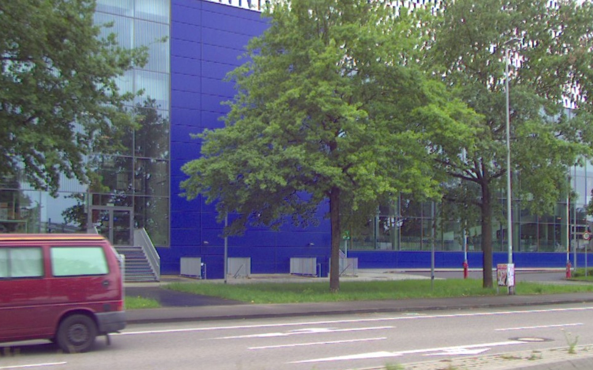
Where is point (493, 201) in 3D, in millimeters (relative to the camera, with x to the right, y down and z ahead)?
(9525, 831, 30257)

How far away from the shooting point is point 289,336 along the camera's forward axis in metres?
10.9

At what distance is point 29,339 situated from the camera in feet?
34.7

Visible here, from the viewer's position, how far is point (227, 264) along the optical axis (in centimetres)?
3803

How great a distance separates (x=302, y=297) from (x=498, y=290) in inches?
348

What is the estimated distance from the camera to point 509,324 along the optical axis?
1286cm

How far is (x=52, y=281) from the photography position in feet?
31.0

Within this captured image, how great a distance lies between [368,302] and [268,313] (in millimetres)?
4150

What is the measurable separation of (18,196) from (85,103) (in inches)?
1141

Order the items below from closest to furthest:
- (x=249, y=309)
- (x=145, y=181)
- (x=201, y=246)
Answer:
(x=249, y=309), (x=201, y=246), (x=145, y=181)

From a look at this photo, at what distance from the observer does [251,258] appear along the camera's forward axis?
130ft

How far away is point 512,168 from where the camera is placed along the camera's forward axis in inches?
1246

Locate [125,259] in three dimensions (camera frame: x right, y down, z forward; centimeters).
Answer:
(-298, 123, 1025)

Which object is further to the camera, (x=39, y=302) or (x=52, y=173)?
(x=52, y=173)

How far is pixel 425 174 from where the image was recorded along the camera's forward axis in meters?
22.9

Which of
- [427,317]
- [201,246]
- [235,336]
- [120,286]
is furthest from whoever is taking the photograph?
[201,246]

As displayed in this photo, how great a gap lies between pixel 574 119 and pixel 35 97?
70.8 feet

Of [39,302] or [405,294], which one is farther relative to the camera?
[405,294]

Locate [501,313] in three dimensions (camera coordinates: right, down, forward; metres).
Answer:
(5.27, 3.21, 15.88)

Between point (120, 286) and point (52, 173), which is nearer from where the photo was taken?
point (120, 286)

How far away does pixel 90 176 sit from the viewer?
22.9 meters

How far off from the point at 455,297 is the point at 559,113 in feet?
39.1

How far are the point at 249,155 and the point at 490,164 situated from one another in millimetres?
14658
